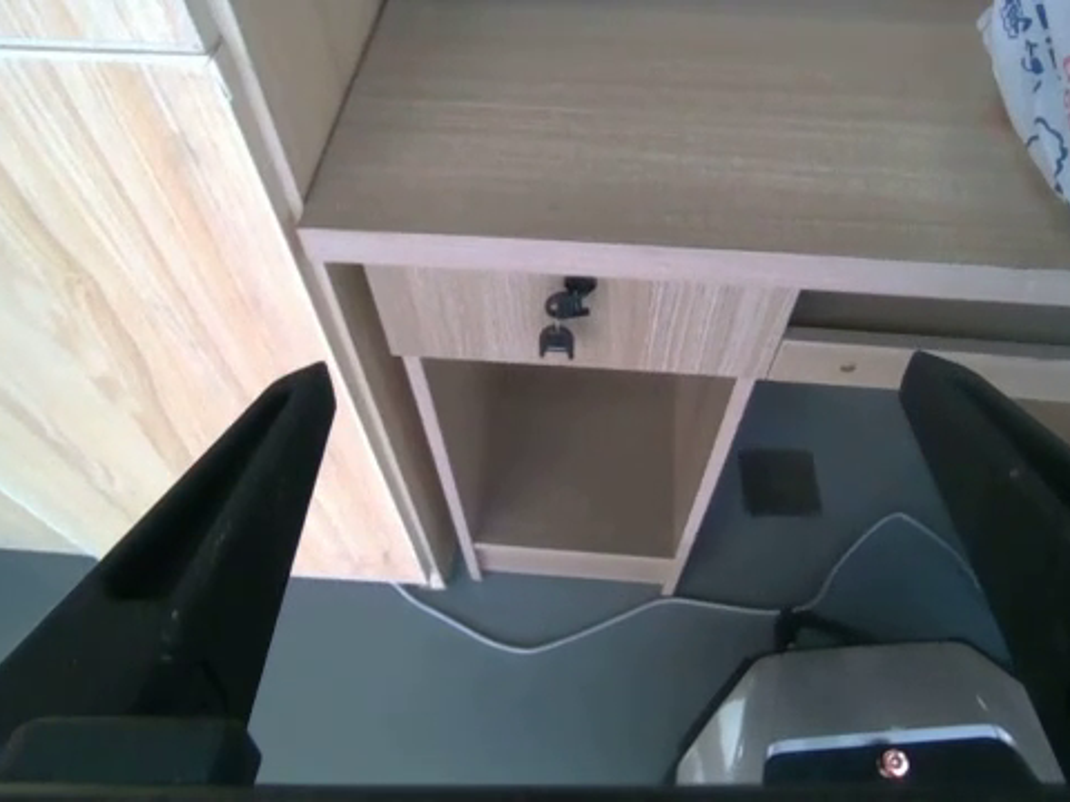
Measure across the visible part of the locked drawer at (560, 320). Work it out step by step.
Real span ≈ 27.8 cm
Endpoints: (379, 310), (780, 333)
Span in the image = √((780 - 379)² + (333 - 310)²) = 402 px
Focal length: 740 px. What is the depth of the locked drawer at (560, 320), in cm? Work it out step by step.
Depth = focal length · real span / span in the image = 740 · 27.8 / 402 = 51.2 cm
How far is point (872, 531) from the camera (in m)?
1.059
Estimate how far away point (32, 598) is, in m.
1.033
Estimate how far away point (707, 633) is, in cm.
98.4
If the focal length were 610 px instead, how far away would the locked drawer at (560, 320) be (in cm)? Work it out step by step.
Depth = focal length · real span / span in the image = 610 · 27.8 / 402 = 42.2 cm
